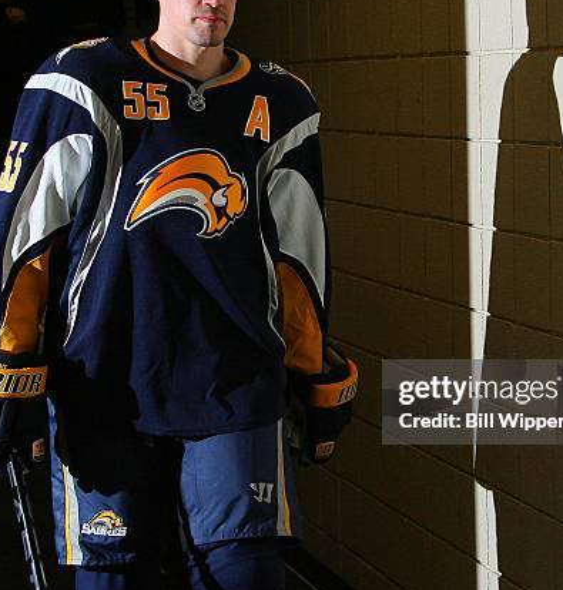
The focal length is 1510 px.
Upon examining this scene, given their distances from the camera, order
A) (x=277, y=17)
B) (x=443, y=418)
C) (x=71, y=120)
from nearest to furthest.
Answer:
(x=71, y=120)
(x=443, y=418)
(x=277, y=17)

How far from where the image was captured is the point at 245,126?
2691mm

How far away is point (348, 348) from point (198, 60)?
1.28 meters

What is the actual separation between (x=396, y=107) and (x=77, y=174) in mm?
1049

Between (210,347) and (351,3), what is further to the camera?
(351,3)

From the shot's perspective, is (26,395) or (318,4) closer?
(26,395)

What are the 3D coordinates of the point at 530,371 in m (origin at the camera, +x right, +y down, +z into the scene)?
(0.48, 0.15, 2.90)

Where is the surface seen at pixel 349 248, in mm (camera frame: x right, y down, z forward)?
(170, -115, 3747)

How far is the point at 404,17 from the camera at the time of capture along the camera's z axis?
3348 mm

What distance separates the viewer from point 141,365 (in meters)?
2.62

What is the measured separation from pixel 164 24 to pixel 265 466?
81cm

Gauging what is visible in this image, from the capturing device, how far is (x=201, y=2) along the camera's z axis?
103 inches

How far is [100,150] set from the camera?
2586 mm

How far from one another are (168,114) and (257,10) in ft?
5.75

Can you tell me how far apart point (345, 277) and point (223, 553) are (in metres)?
1.28

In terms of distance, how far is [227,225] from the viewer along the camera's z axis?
2648mm

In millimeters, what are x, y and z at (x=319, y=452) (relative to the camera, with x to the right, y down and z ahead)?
(74, 301, 2889)

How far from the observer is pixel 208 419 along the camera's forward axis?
2624mm

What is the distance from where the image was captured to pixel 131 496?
2.66 m

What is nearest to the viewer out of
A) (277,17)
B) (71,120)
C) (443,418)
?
(71,120)

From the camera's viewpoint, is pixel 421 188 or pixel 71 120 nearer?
pixel 71 120

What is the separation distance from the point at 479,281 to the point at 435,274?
0.70ft

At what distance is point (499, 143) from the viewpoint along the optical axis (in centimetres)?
295
